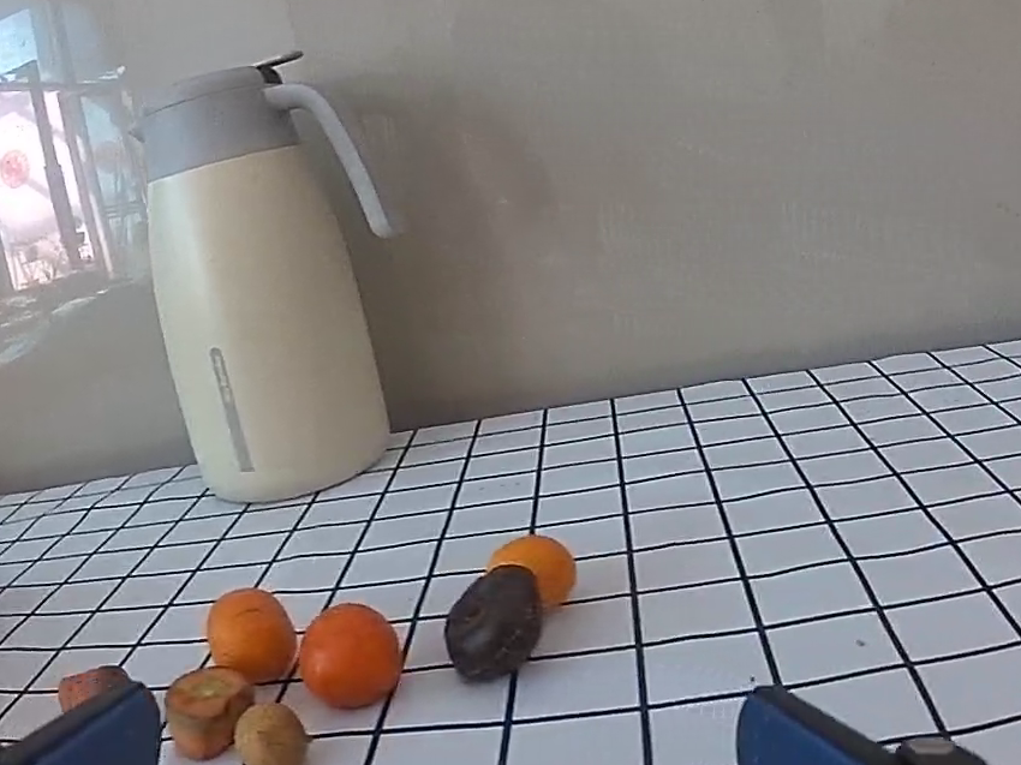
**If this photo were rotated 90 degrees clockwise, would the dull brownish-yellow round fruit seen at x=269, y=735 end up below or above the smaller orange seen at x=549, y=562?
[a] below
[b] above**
[b] above

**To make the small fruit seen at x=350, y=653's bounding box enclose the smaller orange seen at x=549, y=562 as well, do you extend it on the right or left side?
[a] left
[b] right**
[b] right

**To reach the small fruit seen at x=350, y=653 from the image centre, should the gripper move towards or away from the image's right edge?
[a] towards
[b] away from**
[b] away from

